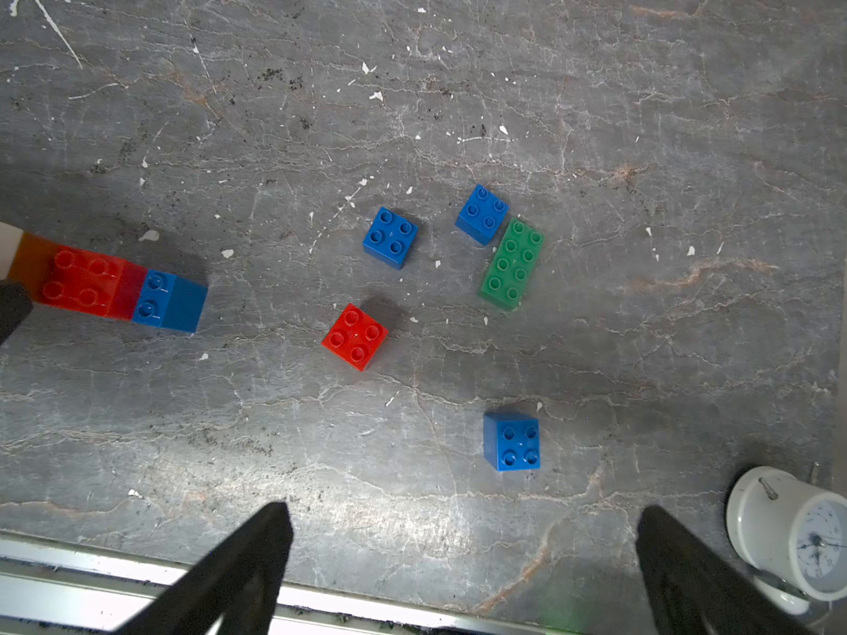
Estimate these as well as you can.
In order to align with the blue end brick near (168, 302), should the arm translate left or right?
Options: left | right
left
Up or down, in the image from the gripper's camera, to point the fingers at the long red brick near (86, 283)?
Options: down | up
up
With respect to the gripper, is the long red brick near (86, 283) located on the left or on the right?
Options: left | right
left
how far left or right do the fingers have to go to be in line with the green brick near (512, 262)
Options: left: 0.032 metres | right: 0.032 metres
right: 0.032 metres
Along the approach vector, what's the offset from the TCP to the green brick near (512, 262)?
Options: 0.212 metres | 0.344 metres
0.212 metres
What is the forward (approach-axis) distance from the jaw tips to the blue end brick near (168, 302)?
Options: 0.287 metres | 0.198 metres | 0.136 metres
0.136 metres
